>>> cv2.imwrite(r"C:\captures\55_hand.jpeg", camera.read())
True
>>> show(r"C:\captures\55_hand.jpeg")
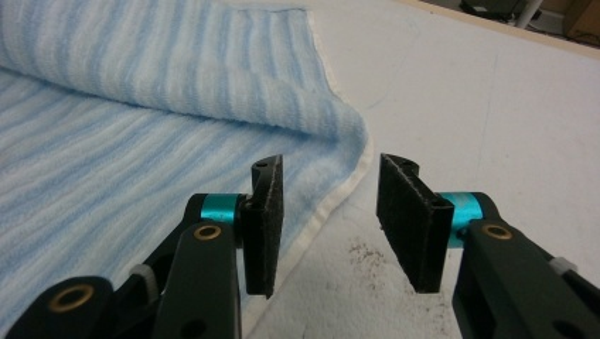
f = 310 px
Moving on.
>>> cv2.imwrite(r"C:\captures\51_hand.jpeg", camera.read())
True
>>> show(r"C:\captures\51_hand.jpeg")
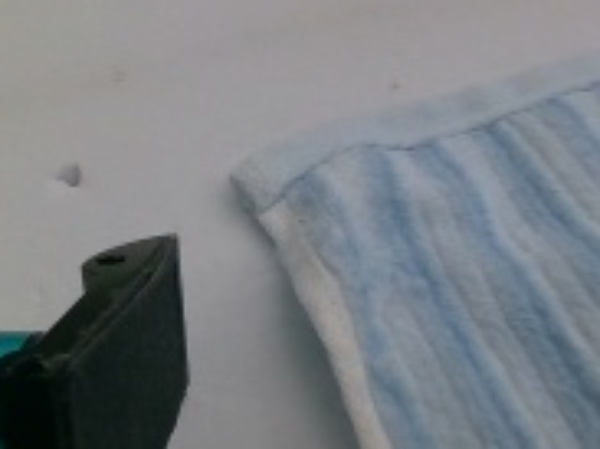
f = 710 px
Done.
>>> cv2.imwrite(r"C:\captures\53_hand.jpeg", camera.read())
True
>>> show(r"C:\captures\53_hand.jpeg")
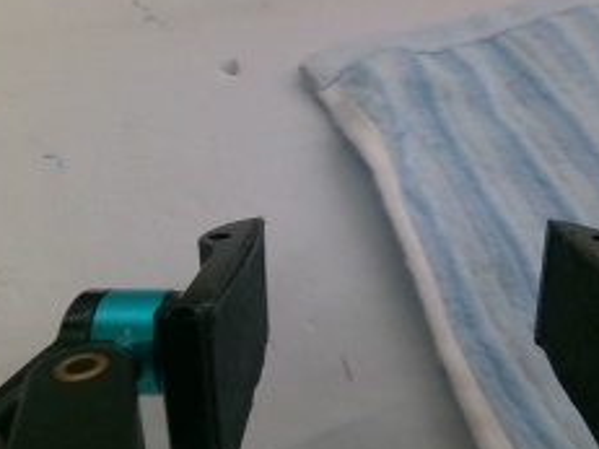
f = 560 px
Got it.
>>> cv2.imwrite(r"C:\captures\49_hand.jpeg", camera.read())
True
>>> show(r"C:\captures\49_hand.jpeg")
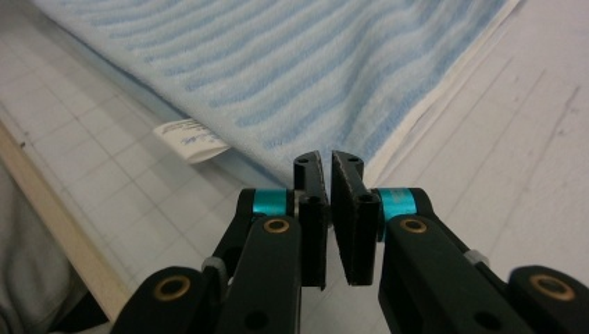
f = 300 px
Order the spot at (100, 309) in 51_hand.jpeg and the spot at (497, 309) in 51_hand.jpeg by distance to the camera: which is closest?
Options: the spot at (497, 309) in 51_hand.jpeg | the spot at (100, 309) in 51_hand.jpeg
the spot at (100, 309) in 51_hand.jpeg
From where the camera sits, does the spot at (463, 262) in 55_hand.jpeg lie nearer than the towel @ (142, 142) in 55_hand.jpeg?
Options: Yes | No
Yes
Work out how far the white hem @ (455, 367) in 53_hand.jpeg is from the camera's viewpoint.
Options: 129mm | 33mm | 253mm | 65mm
129mm
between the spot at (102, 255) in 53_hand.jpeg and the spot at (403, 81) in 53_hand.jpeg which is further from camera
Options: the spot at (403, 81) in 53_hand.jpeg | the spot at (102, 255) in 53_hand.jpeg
the spot at (403, 81) in 53_hand.jpeg
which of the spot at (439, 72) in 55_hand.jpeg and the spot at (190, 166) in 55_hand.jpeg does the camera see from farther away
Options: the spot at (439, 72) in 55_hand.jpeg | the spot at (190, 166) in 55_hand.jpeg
the spot at (439, 72) in 55_hand.jpeg
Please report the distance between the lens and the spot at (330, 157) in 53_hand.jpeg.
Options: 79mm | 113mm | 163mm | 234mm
163mm
